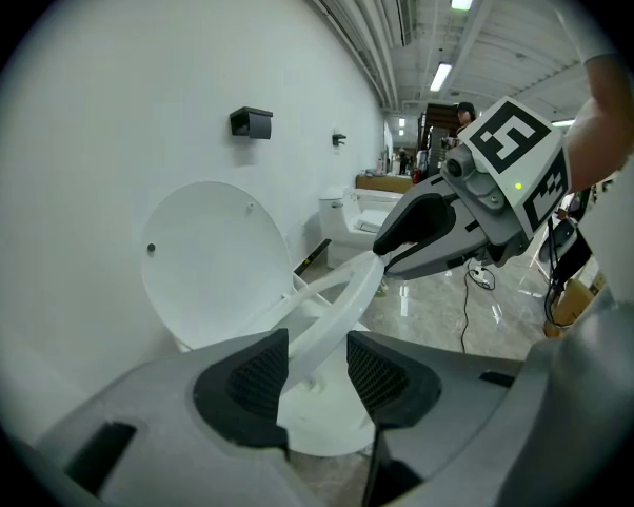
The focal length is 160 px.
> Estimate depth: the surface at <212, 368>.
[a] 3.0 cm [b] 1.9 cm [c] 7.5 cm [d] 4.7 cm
d
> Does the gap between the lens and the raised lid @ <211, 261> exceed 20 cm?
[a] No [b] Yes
b
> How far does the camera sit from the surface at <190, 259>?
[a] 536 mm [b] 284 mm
b
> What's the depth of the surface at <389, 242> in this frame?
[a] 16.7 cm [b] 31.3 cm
a
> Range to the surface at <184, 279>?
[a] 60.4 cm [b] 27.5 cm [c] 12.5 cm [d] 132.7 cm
b
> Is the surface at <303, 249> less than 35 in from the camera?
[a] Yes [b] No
b
